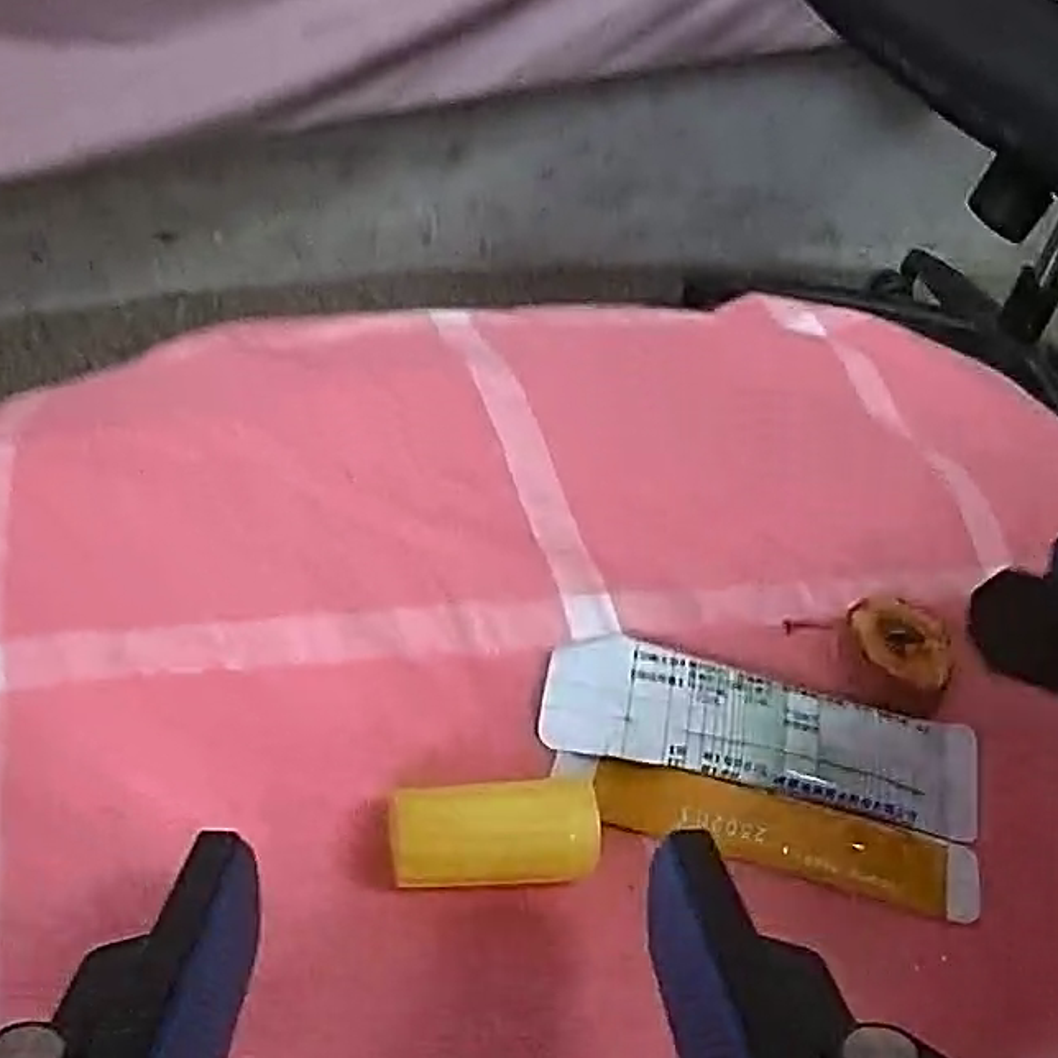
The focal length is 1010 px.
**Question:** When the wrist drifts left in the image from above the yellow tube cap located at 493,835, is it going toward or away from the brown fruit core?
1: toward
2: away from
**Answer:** 2

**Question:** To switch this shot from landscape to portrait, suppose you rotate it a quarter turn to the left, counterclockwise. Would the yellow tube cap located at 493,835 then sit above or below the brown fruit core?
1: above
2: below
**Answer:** 2

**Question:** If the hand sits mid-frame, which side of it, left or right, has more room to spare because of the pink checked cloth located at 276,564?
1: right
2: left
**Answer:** 1

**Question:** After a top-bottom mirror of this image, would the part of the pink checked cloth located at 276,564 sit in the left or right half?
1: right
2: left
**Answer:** 2

